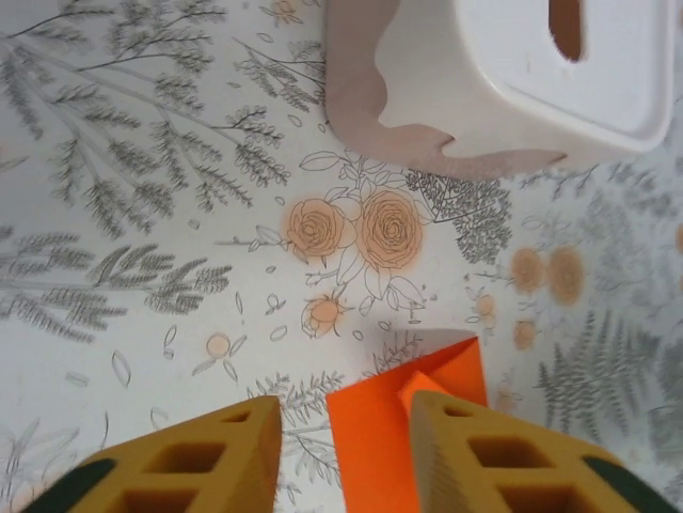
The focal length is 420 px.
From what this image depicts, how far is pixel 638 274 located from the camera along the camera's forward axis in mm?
327

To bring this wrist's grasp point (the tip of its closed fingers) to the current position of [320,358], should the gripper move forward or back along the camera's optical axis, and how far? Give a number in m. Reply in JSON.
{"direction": "forward", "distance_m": 0.096}

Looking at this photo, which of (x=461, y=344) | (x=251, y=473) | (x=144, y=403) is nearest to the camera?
(x=251, y=473)

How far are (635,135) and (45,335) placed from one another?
227 mm

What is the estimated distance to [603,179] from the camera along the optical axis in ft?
1.00

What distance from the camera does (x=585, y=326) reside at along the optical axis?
290 millimetres

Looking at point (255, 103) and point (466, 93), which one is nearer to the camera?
point (466, 93)

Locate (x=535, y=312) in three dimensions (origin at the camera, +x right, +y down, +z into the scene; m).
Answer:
(0.125, 0.035, 0.264)

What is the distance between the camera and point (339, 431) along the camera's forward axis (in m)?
0.19

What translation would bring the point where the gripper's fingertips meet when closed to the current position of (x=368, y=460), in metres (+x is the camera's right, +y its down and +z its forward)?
(0.013, 0.062, 0.106)

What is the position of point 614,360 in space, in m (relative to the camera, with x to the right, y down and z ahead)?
(0.205, 0.077, 0.307)

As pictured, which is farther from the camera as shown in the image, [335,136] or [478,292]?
[478,292]

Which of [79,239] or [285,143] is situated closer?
[79,239]

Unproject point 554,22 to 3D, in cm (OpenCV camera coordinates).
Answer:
(7.9, -8.5, 15.1)

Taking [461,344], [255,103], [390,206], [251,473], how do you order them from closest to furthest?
[251,473]
[255,103]
[390,206]
[461,344]

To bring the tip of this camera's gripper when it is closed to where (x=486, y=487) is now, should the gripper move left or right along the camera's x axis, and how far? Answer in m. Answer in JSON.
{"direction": "right", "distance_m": 0.018}

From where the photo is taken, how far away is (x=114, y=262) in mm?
150

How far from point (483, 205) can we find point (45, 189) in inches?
8.30

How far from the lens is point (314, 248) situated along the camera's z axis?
19.0cm

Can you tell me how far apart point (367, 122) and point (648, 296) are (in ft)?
0.99

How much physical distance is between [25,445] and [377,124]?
0.545 ft

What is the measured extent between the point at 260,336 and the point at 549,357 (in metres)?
0.20

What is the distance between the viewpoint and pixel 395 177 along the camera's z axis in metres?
0.21

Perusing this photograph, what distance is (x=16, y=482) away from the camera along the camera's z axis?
135 mm

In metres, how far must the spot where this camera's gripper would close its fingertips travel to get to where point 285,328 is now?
0.09

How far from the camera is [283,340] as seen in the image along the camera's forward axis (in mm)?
181

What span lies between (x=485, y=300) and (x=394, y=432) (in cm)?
9.1
